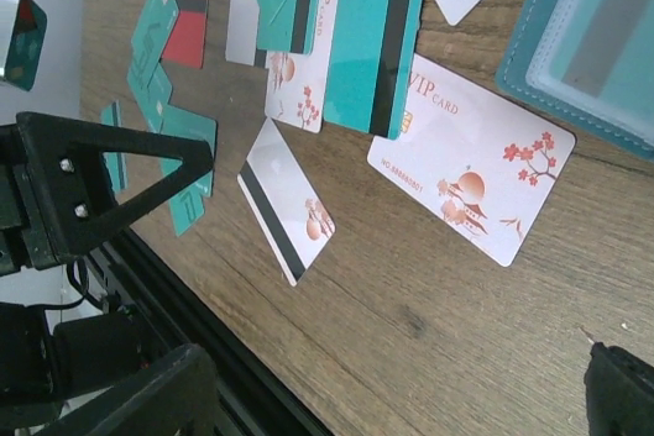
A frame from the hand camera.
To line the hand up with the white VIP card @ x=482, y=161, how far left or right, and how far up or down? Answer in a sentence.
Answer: Shift it 3.1 cm to the right and 0.8 cm up.
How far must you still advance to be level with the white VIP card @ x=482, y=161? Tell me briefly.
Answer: Approximately 10.0 cm.
